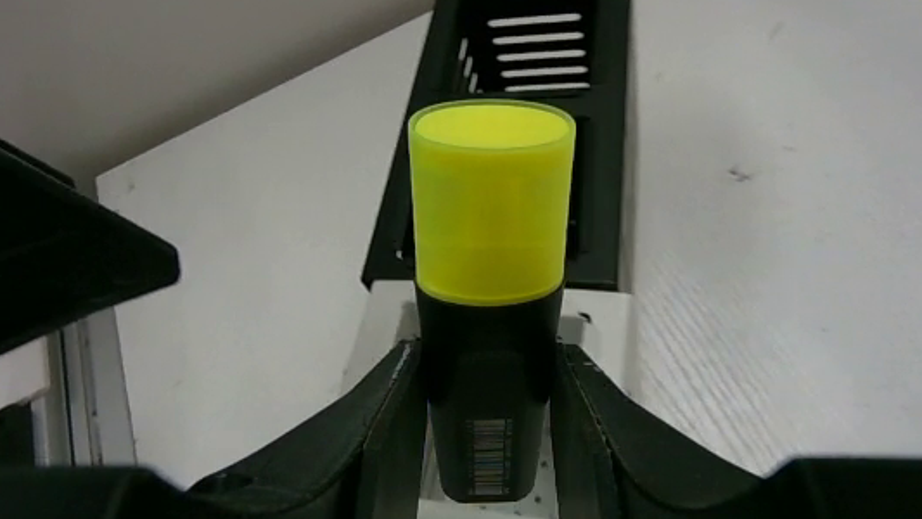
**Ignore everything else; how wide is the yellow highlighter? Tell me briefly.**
Looks like 1.0 in.

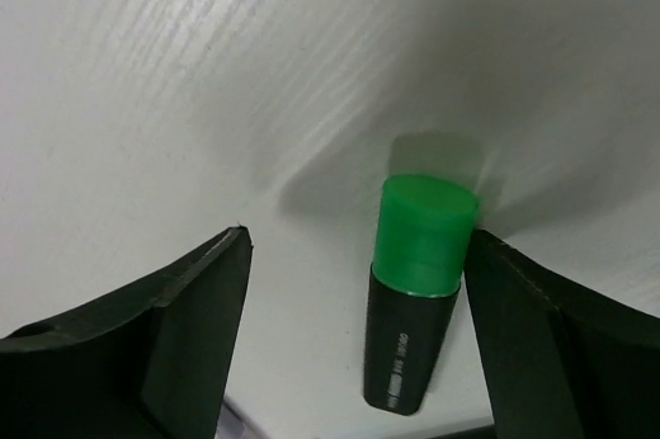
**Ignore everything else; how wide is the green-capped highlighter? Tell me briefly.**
Looks like 1.0 in.

